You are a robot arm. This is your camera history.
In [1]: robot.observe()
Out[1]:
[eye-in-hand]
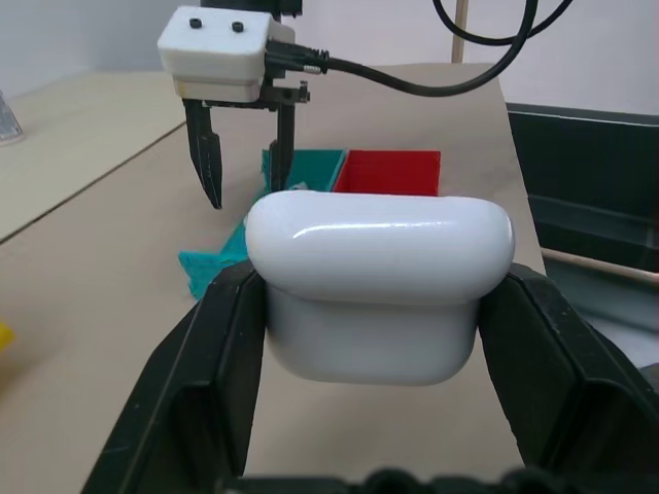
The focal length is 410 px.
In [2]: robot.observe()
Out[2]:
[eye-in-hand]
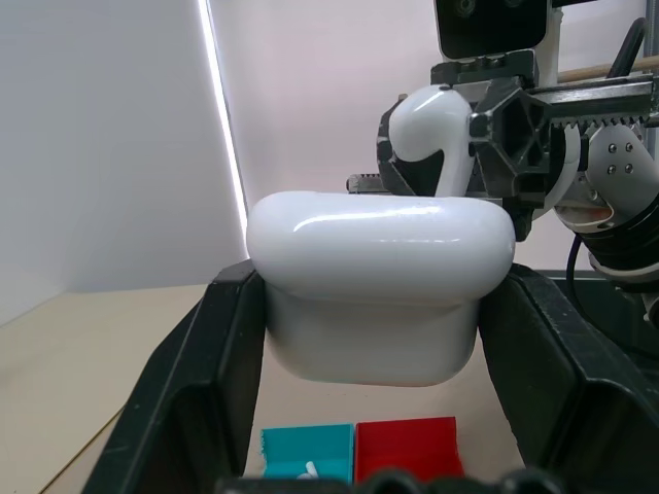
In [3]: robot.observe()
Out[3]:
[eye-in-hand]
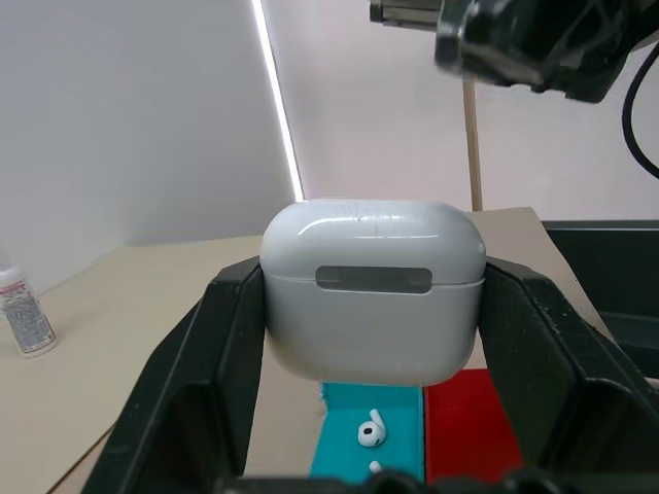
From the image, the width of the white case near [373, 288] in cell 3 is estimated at 4.6 cm.
